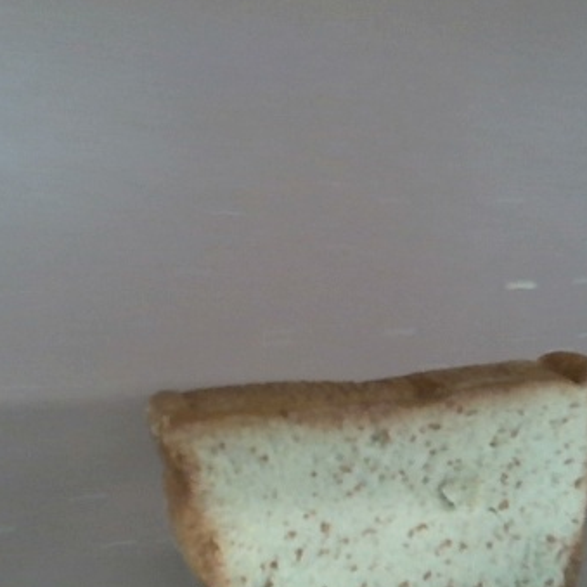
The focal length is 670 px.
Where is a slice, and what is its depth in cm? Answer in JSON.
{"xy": [404, 509], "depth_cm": 15.5}
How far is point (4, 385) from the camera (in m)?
0.268
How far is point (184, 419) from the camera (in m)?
0.146
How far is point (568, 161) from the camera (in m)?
0.280
